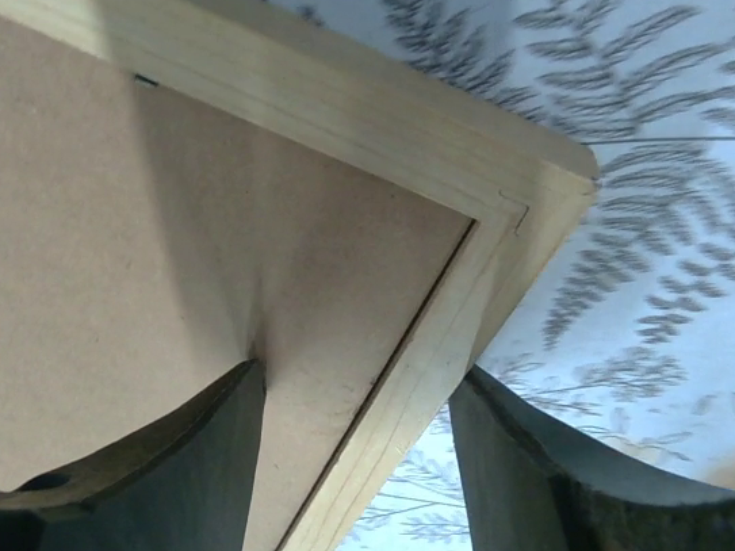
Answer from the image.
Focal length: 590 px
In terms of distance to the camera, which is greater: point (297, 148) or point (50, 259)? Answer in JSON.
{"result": "point (50, 259)"}
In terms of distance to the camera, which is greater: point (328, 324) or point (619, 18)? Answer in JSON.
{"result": "point (328, 324)"}
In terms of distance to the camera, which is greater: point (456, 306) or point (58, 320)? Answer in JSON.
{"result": "point (58, 320)"}
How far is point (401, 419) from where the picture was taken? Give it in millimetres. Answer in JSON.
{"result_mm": 147}
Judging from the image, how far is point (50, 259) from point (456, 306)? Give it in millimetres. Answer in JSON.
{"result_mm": 99}
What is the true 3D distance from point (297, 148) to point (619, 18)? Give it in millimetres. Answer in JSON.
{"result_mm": 61}
